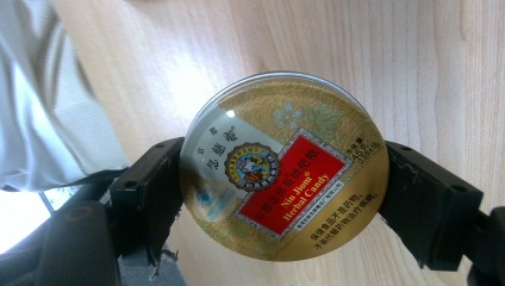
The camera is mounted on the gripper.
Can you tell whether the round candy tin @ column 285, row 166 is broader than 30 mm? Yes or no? yes
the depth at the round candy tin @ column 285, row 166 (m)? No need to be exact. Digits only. 0.08
